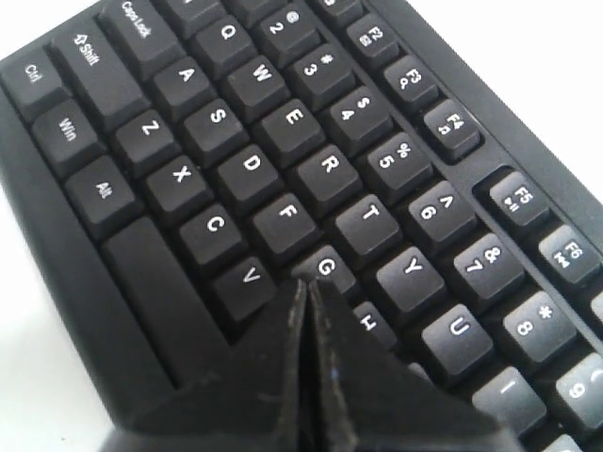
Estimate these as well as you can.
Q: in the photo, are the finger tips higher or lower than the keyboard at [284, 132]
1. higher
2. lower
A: 2
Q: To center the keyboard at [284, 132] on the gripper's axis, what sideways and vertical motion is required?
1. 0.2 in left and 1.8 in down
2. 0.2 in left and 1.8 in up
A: 2
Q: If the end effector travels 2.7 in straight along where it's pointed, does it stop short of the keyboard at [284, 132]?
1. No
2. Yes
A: 1
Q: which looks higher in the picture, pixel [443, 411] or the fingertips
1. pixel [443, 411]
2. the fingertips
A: 2
